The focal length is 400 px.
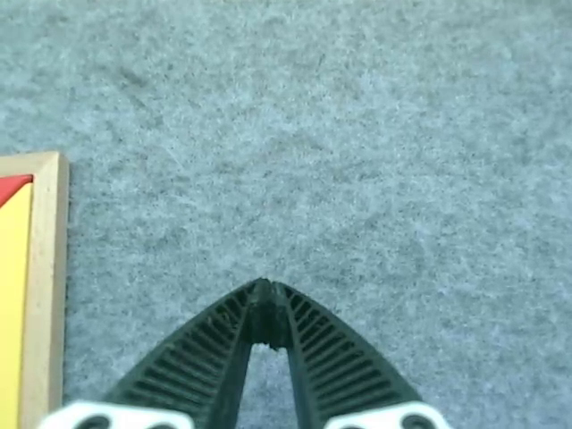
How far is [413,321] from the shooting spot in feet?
0.495

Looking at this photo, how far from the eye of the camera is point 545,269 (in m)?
0.157

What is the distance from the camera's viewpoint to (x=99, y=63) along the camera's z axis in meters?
0.181

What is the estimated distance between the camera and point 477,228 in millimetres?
162

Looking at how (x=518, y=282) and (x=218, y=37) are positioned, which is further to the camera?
(x=218, y=37)

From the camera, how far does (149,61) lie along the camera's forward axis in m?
0.182

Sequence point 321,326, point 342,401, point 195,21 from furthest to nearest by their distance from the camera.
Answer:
point 195,21
point 321,326
point 342,401

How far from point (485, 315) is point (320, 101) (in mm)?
110

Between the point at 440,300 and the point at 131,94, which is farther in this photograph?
the point at 131,94

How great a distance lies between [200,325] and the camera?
0.334 feet

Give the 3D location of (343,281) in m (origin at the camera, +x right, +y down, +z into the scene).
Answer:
(0.018, 0.025, 0.154)

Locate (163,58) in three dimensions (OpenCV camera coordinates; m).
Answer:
(-0.060, -0.071, 0.183)

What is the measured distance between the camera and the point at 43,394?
134 millimetres

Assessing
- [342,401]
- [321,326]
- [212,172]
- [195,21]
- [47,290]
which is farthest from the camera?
[195,21]

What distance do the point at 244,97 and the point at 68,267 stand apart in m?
0.099

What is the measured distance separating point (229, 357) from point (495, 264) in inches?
4.50

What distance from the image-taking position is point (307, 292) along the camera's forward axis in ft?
0.501

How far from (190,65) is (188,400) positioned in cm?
14.8

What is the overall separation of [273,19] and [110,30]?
0.076m

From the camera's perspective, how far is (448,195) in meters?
0.166

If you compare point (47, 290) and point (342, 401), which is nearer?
point (342, 401)

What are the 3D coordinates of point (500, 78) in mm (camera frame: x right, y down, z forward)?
(93, -62, 185)
